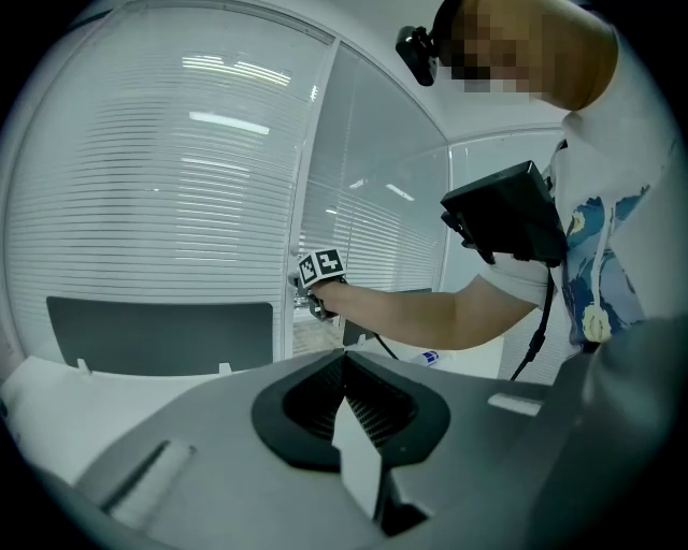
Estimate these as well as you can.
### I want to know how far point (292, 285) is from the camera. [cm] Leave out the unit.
52

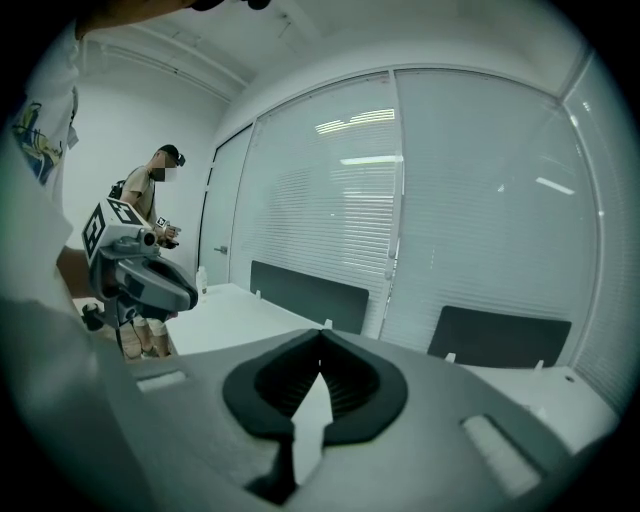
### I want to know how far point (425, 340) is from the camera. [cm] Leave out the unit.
50

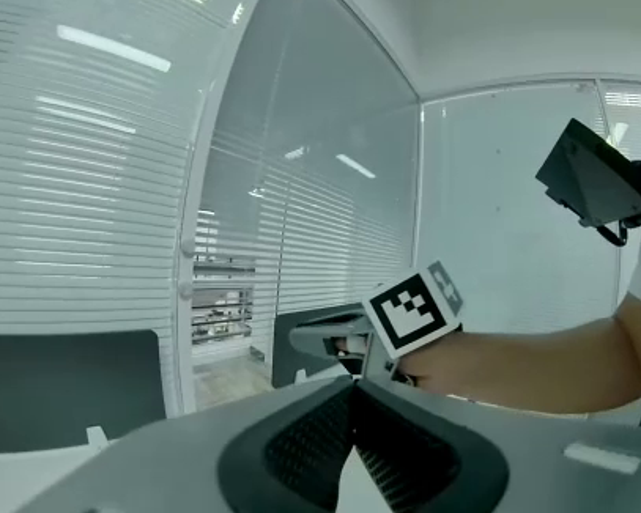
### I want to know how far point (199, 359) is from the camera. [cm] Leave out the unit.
52

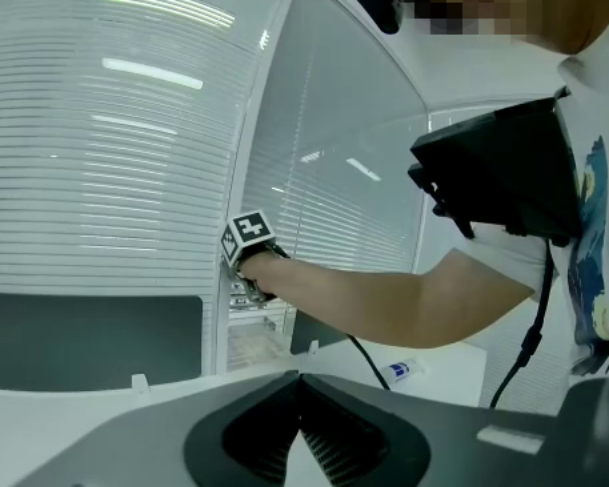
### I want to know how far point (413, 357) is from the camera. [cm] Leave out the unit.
61

